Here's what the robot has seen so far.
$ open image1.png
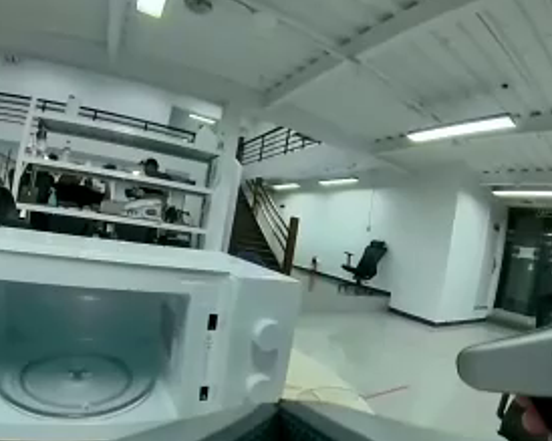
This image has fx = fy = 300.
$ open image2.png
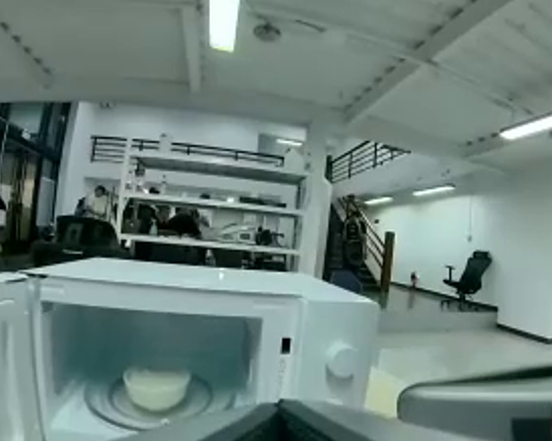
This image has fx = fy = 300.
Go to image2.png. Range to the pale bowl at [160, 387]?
0.39 metres
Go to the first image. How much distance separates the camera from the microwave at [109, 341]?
0.53 metres
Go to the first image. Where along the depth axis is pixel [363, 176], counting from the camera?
5.93 metres
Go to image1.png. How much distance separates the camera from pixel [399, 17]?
2.10 metres
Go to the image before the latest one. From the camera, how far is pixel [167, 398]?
0.39 metres
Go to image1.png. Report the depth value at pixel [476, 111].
3.26 metres
